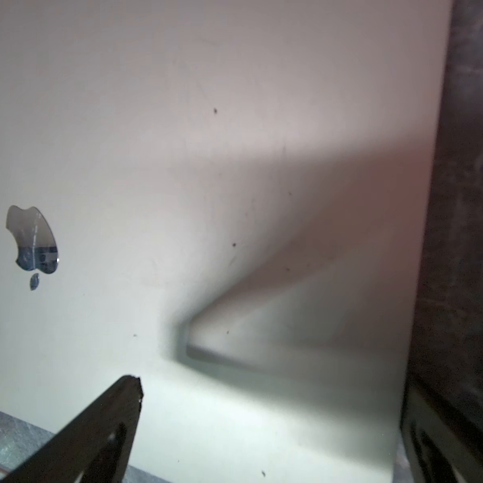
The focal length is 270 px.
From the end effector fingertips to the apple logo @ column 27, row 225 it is 4.9 in.
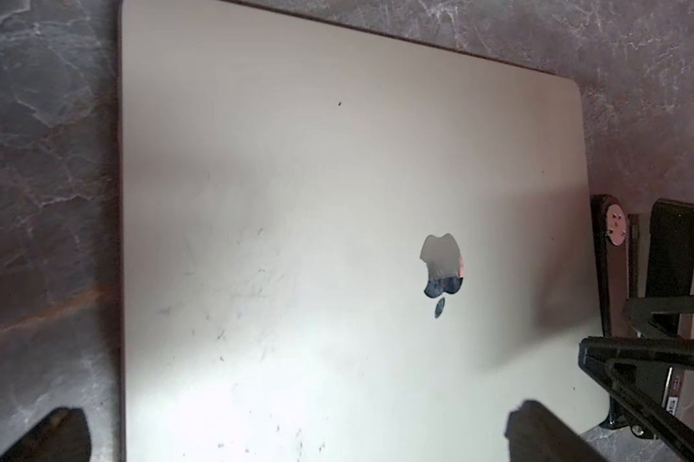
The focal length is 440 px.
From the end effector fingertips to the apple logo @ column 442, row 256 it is 6.1 in.
